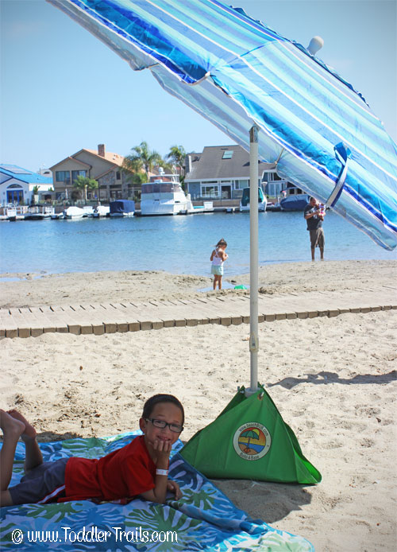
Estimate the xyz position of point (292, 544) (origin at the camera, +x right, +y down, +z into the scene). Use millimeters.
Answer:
(485, 1382, 2758)

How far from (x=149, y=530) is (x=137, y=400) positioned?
7.00 feet

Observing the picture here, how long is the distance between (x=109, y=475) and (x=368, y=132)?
281cm

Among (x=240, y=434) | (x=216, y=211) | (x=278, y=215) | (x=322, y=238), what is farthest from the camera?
(x=216, y=211)

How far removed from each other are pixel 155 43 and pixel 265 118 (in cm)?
70

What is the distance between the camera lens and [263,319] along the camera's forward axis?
763cm

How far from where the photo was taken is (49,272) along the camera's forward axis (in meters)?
19.5

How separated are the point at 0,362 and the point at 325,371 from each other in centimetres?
352

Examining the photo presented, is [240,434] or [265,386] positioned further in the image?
[265,386]

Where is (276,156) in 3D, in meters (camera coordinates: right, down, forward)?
(0.55, -0.84, 3.77)

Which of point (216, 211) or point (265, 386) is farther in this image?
point (216, 211)

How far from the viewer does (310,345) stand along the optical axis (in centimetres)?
650

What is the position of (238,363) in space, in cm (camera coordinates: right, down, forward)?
(44, 96, 590)

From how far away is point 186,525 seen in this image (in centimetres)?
292

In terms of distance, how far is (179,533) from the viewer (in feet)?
9.36

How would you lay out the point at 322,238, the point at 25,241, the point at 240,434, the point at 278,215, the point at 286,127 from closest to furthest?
the point at 286,127
the point at 240,434
the point at 322,238
the point at 25,241
the point at 278,215

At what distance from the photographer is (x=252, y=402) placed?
3.57 m

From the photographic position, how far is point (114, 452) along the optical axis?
316 cm

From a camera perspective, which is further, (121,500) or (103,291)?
(103,291)

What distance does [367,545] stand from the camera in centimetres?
278

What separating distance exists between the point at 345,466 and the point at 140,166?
3045 inches

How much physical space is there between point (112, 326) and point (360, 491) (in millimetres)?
4418

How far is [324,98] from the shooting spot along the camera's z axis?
347 centimetres
